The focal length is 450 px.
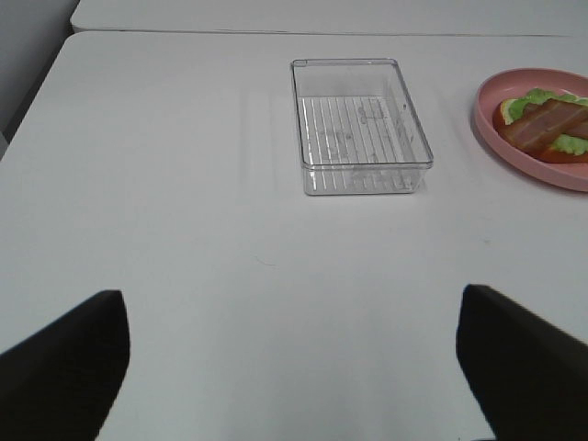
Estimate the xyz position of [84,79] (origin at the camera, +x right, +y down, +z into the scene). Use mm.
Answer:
(-273, -159, 600)

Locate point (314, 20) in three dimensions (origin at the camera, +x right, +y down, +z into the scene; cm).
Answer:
(3.6, -28.8, 72.9)

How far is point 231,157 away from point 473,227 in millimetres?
270

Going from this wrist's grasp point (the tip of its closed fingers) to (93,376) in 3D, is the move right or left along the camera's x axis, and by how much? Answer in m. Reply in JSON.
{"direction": "left", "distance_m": 0.044}

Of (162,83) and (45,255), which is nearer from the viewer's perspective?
(45,255)

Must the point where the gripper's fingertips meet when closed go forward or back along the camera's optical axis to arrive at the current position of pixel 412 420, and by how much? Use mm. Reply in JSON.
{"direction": "forward", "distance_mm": 216}

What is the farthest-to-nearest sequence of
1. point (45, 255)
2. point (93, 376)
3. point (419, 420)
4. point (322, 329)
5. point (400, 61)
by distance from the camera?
point (400, 61) → point (45, 255) → point (322, 329) → point (419, 420) → point (93, 376)

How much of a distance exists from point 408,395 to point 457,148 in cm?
30.6

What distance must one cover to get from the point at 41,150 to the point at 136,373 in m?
0.293

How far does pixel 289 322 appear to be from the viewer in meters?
0.385

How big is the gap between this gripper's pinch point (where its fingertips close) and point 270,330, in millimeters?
270

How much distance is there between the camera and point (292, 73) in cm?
56.0

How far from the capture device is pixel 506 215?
47.5 cm

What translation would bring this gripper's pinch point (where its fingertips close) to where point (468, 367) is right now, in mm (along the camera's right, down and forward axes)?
(45, 11, -5)

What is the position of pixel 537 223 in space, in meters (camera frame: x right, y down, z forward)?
(0.252, 0.024, 0.468)

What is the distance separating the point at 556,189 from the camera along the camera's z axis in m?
0.502

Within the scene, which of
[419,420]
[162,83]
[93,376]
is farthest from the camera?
[162,83]

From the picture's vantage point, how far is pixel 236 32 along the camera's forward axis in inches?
27.41

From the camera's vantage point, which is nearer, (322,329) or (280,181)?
(322,329)

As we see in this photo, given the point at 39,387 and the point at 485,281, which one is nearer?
the point at 39,387

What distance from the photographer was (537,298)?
0.411m

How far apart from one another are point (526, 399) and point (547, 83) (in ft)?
2.035

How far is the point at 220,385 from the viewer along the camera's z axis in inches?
13.70

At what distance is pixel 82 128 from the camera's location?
53.7cm

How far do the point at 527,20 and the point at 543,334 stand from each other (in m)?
0.811

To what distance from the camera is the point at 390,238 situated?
17.68 inches

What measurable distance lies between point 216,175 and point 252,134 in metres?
0.079
